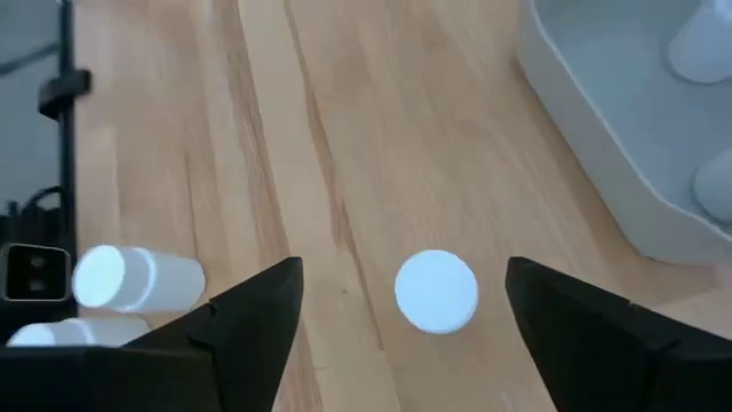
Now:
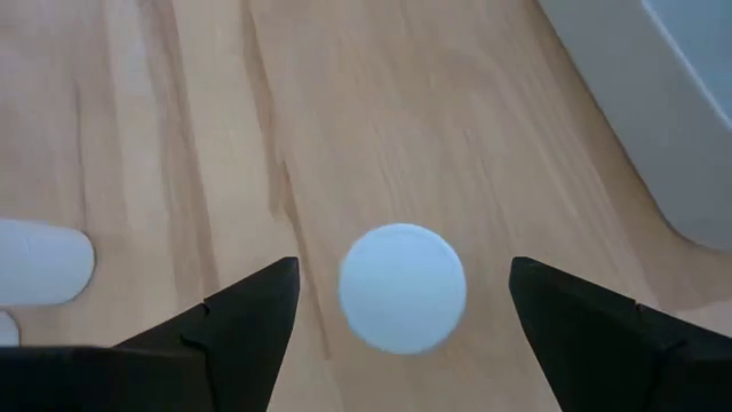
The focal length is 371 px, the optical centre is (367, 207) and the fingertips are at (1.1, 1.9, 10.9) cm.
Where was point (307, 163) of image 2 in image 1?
[360, 206]
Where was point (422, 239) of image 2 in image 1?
[449, 261]
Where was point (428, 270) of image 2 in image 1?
[452, 280]
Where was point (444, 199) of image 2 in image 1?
[464, 231]
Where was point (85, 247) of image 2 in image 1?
[197, 271]
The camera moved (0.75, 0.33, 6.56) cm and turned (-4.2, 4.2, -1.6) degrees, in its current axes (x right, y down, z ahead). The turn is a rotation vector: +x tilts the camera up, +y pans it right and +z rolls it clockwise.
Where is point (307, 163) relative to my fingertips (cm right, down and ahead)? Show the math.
Same point in image 1: (360, 206)
Lens distortion: small
With the camera's turn undone = (360, 206) rotated by (4.2, -4.2, 1.6) degrees = (333, 178)
Shift in x = 333 - 307 = 26 px
Pixels from centre = 333 - 367 = -34 px
Depth = (focal length * move right - pixels from centre * move ahead) / shift = (371 * 0.75 - (-34) * 6.56) / 26 = (278.25 - (-223.04)) / 26 = 501.29 / 26 = 19.3 cm
Right of the camera = (x - centre x) * depth / focal length = (307 - 367) * 19.3 / 371 = -3.1 cm
Down from the camera = (y - centre y) * depth / focal length = (163 - 207) * 19.3 / 371 = -2.3 cm
From the fingertips = (right, down, depth) - fingertips = (-3.1, -2.3, 19.3) - (1.1, 1.9, 10.9) = (-4.2, -4.2, 8.4) cm
Would the fingertips close on that exact spot? no
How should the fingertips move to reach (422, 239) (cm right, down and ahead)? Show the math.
Same point in image 1: (449, 261)
Lens distortion: small
With the camera's turn undone = (449, 261) rotated by (4.2, -4.2, 1.6) degrees = (419, 235)
Shift in y = 235 - 239 = -4 px, too small to triangulate
Estimated depth: about 10.0 cm
Right of the camera = (x - centre x) * depth / focal length = (422 - 367) * 10.0 / 371 = 1.5 cm
Down from the camera = (y - centre y) * depth / focal length = (239 - 207) * 10.0 / 371 = 0.9 cm
From the fingertips = (right, down, depth) - fingertips = (1.5, 0.9, 10.0) - (1.1, 1.9, 10.9) = (0.4, -1.0, -0.9) cm
Would the fingertips close on that exact spot? maybe
